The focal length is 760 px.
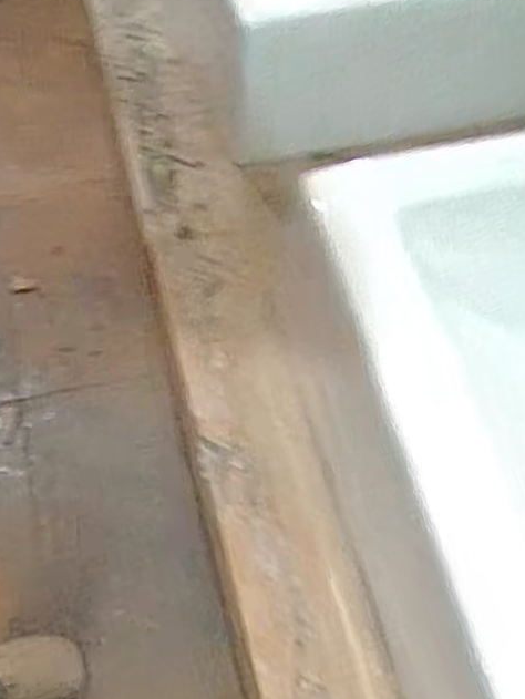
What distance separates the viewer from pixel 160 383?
1438 millimetres

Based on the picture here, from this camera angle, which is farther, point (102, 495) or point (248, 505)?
point (102, 495)

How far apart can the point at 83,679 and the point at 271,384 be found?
835 millimetres

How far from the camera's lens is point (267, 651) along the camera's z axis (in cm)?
48.2

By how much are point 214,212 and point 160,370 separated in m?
0.859

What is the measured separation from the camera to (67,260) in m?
1.551

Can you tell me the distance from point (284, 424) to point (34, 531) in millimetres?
902

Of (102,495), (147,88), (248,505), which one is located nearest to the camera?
(248,505)

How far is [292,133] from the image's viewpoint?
0.739 meters

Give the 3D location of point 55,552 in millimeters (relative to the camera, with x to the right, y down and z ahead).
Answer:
(-346, 336, 1275)

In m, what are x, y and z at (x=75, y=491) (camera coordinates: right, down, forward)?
(-0.331, 0.249, 1.343)

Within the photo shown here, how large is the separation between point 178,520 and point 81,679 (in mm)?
282

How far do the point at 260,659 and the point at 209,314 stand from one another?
0.241m

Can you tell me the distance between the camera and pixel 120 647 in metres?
1.201

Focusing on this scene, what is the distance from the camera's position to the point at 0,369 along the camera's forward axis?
1437mm

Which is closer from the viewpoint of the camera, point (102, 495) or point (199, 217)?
point (199, 217)

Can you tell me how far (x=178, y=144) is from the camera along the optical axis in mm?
656

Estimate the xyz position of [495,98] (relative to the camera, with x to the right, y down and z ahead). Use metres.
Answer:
(0.229, -0.249, 0.744)

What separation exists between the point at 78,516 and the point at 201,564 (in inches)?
9.12

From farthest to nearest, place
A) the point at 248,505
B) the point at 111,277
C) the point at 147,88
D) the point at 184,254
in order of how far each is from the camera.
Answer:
the point at 111,277, the point at 147,88, the point at 184,254, the point at 248,505

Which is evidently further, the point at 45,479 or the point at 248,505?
the point at 45,479

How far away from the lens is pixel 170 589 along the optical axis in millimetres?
1244

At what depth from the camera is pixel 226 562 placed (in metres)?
0.506
